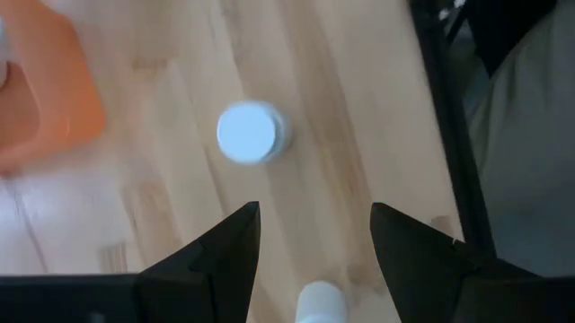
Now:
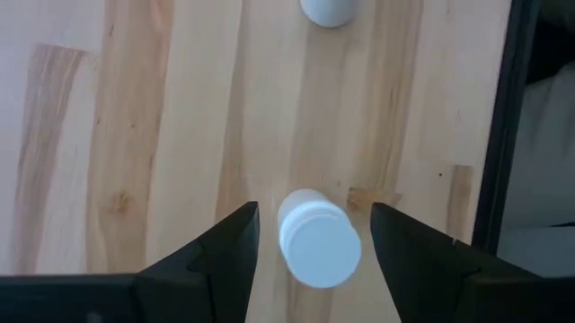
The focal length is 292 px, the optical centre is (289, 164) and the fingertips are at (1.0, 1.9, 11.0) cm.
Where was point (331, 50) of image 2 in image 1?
[289, 171]
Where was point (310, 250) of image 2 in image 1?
out of view
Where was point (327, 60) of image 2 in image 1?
[288, 179]
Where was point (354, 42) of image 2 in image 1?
[303, 157]
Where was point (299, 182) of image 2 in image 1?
[305, 279]
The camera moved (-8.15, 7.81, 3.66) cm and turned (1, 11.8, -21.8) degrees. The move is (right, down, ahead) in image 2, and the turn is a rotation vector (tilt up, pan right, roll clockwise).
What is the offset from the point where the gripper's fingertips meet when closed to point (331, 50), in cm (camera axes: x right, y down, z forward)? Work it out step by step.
Same point in image 1: (289, 171)
Lens distortion: small
With the camera's turn undone = (289, 171) rotated by (-1, -11.8, 21.8) degrees = (226, 164)
Shift in y = 164 − 50 = 114 px
Pixels from centre = 164 − 164 = 0 px
Depth = (focal length × move down − pixels from centre × move ahead) / shift = (292 × 7.81 − 0 × 3.66) / 114 = (2280.52 − 0) / 114 = 2280.52 / 114 = 20.0 cm
Right of the camera = (x − centre x) × depth / focal length = (331 − 289) × 20.0 / 292 = 2.9 cm
Down from the camera = (y − centre y) × depth / focal length = (50 − 164) × 20.0 / 292 = -7.8 cm
From the fingertips = (right, down, depth) − fingertips = (2.9, -7.8, 20.0) − (1.0, 1.9, 11.0) = (1.9, -9.7, 9.0) cm
Between the fingers? no
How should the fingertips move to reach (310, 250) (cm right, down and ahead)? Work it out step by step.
Same point in image 1: out of view, so can't triangulate
Depth by eye ≈ 13.9 cm
Right of the camera = (x − centre x) × depth / focal length = (310 − 289) × 13.9 / 292 = 1.0 cm
Down from the camera = (y − centre y) × depth / focal length = (250 − 164) × 13.9 / 292 = 4.1 cm
From the fingertips = (right, down, depth) − fingertips = (1.0, 4.1, 13.9) − (1.0, 1.9, 11.0) = (0.0, 2.2, 2.9) cm
Between the fingers? no
